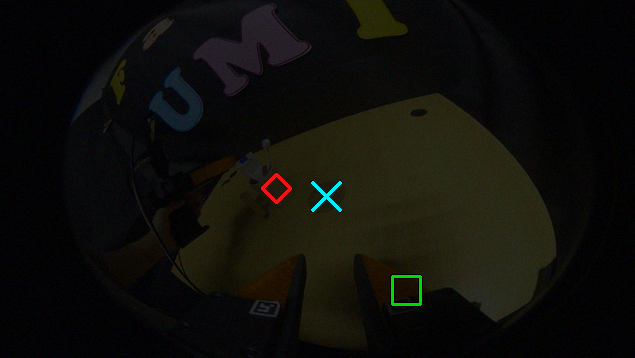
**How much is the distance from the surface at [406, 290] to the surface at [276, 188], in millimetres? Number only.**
383

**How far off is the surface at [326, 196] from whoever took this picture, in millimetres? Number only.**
396

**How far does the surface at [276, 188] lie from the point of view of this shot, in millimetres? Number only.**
427

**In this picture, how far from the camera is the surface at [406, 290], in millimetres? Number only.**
81

